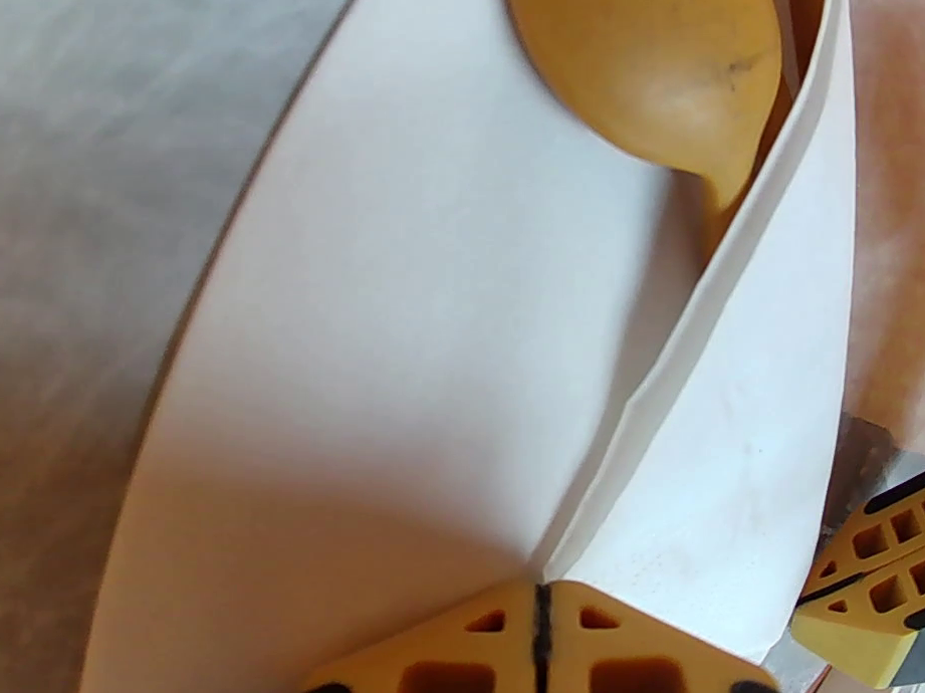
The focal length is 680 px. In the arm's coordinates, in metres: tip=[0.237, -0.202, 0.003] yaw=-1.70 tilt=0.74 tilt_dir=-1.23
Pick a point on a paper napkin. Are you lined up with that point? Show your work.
Paper napkin: at (398, 349)
Spot straight below the gripper: (485, 570)
Offset right in the picture ≈ -0.015 m
Offset up in the picture ≈ 0.038 m
Picture right, in the arm's axes = (cos(yaw), sin(yaw)) = (cos(-1.70), sin(-1.70)) = (-0.129, -0.992)
Picture up, in the arm's axes = (-sin(yaw), cos(yaw)) = (0.992, -0.129)
Move = offset right × picture right + offset up × picture up = -0.015 × (-0.129, -0.992) + 0.038 × (0.992, -0.129) = (0.040, 0.010) m
Goal = tip + move = (0.237, -0.202) + (0.040, 0.010) = (0.277, -0.192) m
Length of the move = √(0.040² + 0.010²) = 0.041 m
Lined up (within 0.02 m)? 0.041 ≥ 0.02, so no
